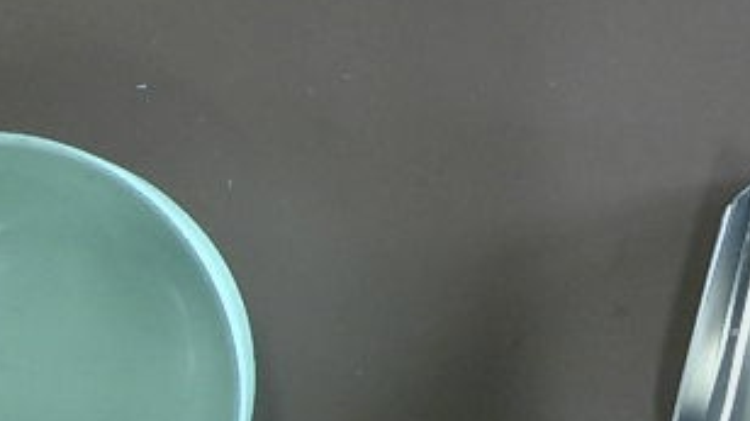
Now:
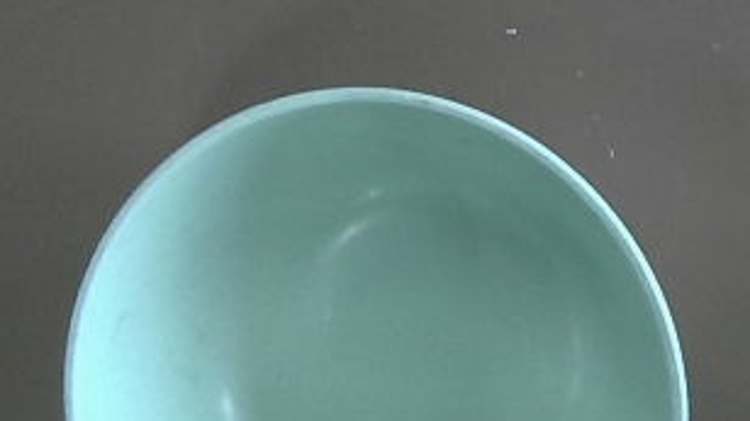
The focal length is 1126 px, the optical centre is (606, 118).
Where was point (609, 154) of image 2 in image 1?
[227, 182]
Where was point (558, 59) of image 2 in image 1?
[182, 106]
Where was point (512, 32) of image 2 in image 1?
[143, 87]
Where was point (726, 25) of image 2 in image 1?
[317, 72]
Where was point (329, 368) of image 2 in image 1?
out of view
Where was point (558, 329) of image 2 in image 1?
[186, 331]
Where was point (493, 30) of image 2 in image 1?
[126, 85]
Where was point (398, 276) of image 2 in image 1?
[48, 294]
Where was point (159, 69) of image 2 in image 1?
out of view
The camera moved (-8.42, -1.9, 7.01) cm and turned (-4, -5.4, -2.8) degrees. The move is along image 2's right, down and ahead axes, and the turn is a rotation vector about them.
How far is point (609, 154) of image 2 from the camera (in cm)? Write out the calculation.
Match in image 1: (227, 182)
Lens distortion: small
Without the rotation = (227, 182) rotated by (4, 5.4, 2.8) degrees = (341, 87)
Shift in x = 341 - 609 = -268 px
Pixels from centre = 341 - 606 = -265 px
Depth = (focal length × move right - pixels from centre × move ahead) / shift = (1126 × (-8.42) - (-265) × 7.01) / (-268) = (-9480.92 - (-1857.65)) / (-268) = -7623.27 / (-268) = 28.4 cm
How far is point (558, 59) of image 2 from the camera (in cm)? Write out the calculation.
Match in image 1: (182, 106)
Lens distortion: small
Without the rotation = (182, 106) rotated by (4, 5.4, 2.8) degrees = (301, 11)
Shift in x = 301 - 558 = -257 px
Pixels from centre = 301 - 606 = -305 px
Depth = (focal length × move right - pixels from centre × move ahead) / shift = (1126 × (-8.42) - (-305) × 7.01) / (-257) = (-9480.92 - (-2138.05)) / (-257) = -7342.87 / (-257) = 28.6 cm
